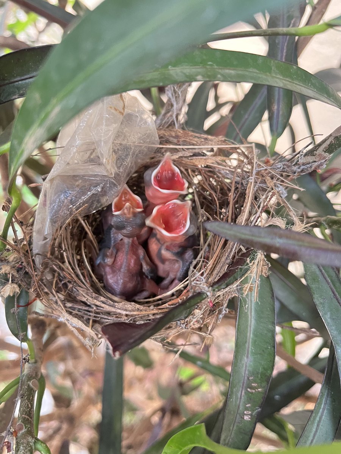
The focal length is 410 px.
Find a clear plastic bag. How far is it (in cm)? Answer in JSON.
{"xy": [93, 163], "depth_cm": 17.9}
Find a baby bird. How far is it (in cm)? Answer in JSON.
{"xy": [125, 252], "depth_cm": 20.5}
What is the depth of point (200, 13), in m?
0.089
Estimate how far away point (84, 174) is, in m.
0.178
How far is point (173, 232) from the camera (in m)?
0.196
